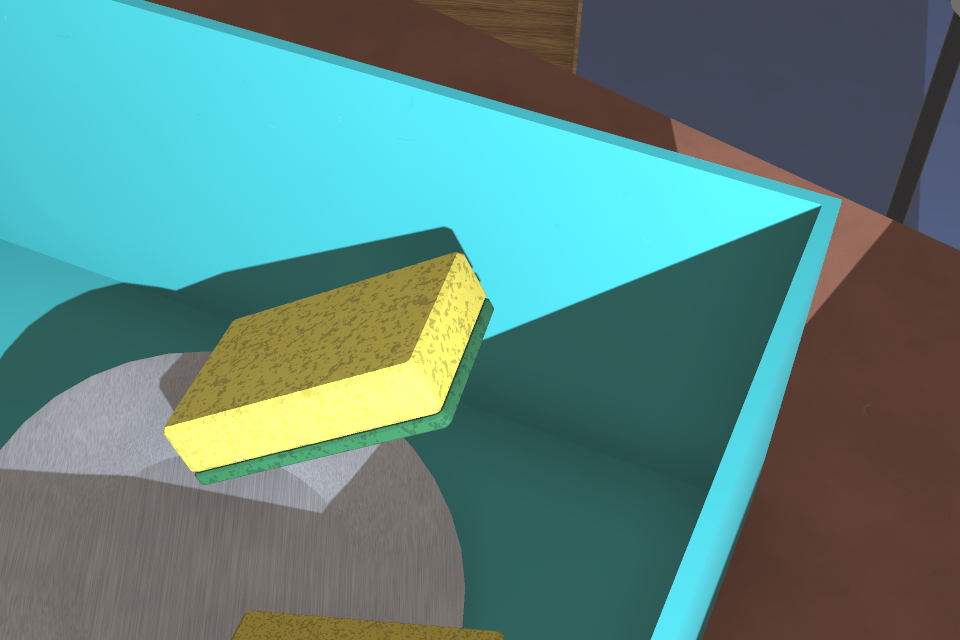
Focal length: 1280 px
(1) the depth at the point at 155,540?
[A] 265 mm
[B] 491 mm
Solution: B
(2) the depth at the sponge at 334,372?
[A] 443 mm
[B] 850 mm
Solution: A
(3) the depth at the point at 518,452?
[A] 563 mm
[B] 262 mm
[C] 122 mm
Solution: A
(4) the depth at the point at 369,574?
[A] 509 mm
[B] 1040 mm
[C] 122 mm
[D] 249 mm
Solution: A
(5) the depth at the point at 606,292?
[A] 496 mm
[B] 1934 mm
[C] 980 mm
Solution: A
(6) the depth at the point at 691,594?
[A] 322 mm
[B] 458 mm
Solution: A
(7) From where this photo was taken, how far away is the point at 927,98?
[A] 1027 mm
[B] 1679 mm
[C] 2743 mm
Solution: B
